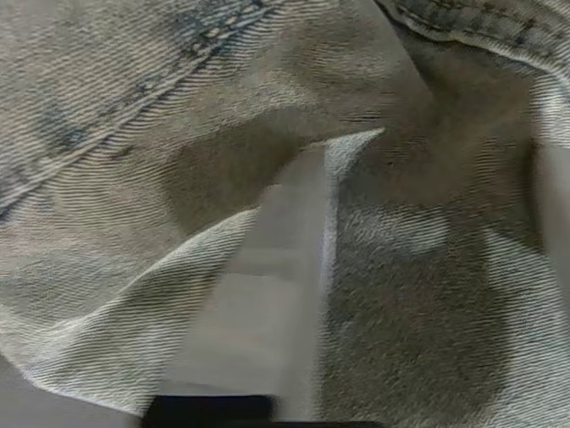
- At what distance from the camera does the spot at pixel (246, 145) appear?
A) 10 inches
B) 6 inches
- B) 6 inches
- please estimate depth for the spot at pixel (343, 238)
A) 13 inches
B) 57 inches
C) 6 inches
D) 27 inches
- C) 6 inches
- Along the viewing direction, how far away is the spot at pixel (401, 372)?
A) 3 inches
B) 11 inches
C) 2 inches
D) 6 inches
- D) 6 inches
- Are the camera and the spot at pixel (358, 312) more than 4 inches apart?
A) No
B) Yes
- B) Yes
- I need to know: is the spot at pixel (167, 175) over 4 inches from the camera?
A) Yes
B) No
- A) Yes
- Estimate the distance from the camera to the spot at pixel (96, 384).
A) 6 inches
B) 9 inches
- A) 6 inches
